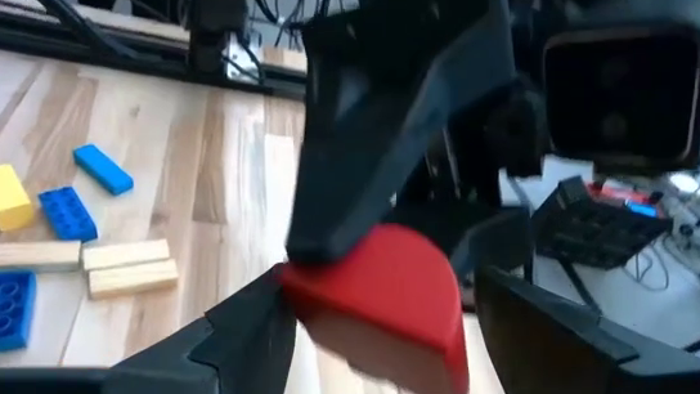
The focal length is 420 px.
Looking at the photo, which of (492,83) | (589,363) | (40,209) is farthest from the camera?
(40,209)

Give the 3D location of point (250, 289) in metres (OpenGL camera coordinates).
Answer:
(-0.021, -0.019, -0.088)

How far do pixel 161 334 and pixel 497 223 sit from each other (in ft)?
1.145

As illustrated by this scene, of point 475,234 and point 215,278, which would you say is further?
point 215,278

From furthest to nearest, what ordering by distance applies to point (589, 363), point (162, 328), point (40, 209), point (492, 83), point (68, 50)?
point (68, 50) > point (40, 209) > point (162, 328) > point (492, 83) > point (589, 363)

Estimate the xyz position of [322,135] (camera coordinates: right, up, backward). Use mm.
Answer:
(-7, 16, -109)

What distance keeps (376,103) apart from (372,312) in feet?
0.202

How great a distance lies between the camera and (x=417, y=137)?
0.330ft

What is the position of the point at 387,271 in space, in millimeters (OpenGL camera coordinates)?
(7, -14, -80)

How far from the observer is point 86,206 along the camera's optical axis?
44.9 centimetres

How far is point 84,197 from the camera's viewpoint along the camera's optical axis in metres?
0.457

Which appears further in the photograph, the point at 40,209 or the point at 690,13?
the point at 40,209

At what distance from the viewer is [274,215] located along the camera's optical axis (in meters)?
0.523

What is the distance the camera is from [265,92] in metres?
0.704

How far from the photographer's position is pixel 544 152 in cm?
15.2

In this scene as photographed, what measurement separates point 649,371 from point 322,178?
68 mm

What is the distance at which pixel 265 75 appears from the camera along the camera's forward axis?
0.724 metres

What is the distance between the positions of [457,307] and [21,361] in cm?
39.8

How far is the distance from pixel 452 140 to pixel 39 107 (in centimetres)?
58.5

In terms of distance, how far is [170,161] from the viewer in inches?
21.04

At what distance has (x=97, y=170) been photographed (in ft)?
1.550

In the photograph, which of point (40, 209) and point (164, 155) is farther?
point (164, 155)

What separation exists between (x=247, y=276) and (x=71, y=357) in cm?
17.1
